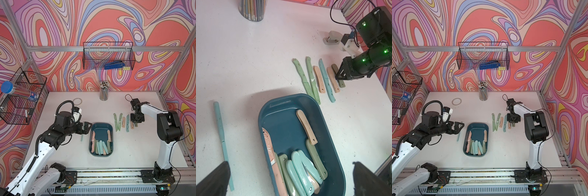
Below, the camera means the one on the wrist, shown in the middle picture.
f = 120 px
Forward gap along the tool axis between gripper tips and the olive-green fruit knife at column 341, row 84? 38.8 cm
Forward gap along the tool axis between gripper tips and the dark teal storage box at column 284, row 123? 20.4 cm
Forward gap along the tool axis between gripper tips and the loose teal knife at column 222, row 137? 13.7 cm
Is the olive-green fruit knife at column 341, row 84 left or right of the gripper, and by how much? right: 20.1 cm
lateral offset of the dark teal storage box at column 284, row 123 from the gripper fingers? left: 1.3 cm
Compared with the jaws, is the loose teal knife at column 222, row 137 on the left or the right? left
